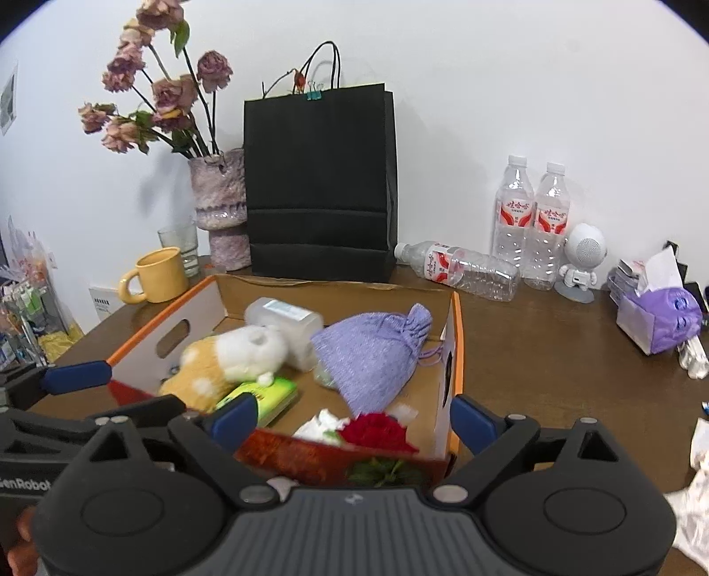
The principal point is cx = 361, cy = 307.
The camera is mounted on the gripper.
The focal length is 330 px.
> What is the 3D position of the lilac drawstring pouch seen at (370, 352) relative to the camera, given as x, y, z in cm with axes x right, y down, z forward?
[1.4, 3.1, 30.9]
> How many cm is the green packet from the camera along each axis? The axes are x right, y down, z forward; give signed x, y, z.
[-7.1, 7.0, 28.7]
